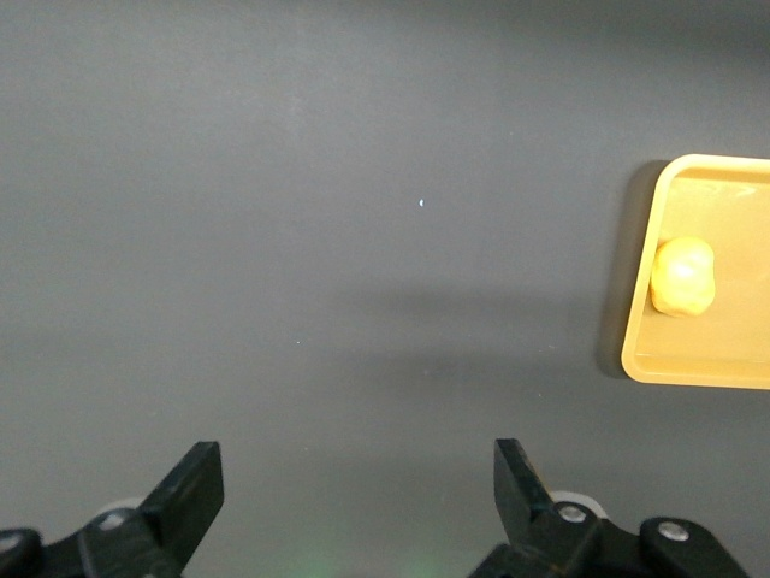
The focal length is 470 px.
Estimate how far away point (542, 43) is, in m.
0.487
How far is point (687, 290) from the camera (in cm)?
50.3
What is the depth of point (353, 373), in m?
0.580
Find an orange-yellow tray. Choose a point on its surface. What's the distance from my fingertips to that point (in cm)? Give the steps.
Where the fingertips would meet: at (359, 470), depth ≈ 16.4 cm
Orange-yellow tray: at (712, 199), depth ≈ 52.9 cm
Forward = object depth - fingertip depth = 52.9 - 16.4 = 36.5 cm
Right of the fingertips ≈ 38.2 cm
Down from the fingertips ≈ -17.1 cm
Distance = √(forward² + right² + down²) = √(36.5² + 38.2² + (-17.1)²) = 55.5 cm
